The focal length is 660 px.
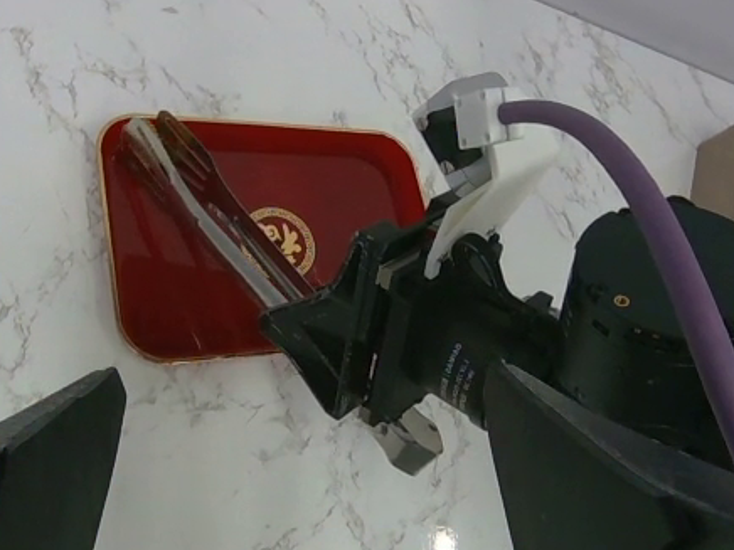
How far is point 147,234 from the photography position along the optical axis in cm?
41.2

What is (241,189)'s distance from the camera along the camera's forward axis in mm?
458

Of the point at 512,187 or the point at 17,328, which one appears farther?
the point at 17,328

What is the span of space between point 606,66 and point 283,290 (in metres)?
0.538

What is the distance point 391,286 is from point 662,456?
0.175 meters

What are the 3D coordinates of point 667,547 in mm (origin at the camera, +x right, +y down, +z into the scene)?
(34, 31, 75)

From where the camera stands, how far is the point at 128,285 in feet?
1.294

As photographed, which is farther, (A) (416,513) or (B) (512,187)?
(A) (416,513)

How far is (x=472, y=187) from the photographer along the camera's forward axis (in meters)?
0.259

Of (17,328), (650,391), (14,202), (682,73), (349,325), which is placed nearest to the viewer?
(650,391)

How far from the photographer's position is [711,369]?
0.545ft

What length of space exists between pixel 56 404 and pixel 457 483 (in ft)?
1.259

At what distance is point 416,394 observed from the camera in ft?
1.019

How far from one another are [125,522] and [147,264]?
0.154m

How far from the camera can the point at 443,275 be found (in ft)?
0.906

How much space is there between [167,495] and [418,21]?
470 mm

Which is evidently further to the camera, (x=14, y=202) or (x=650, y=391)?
(x=14, y=202)

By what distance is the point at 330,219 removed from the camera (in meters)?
0.486

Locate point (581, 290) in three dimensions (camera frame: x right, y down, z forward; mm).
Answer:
(64, 5, 205)

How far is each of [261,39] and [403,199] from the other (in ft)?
0.553

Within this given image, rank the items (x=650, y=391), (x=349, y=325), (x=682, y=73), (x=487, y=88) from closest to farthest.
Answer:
1. (x=650, y=391)
2. (x=487, y=88)
3. (x=349, y=325)
4. (x=682, y=73)

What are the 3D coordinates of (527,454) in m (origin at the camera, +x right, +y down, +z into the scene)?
(0.029, 0.033, 0.123)

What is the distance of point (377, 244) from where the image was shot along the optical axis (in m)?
0.268
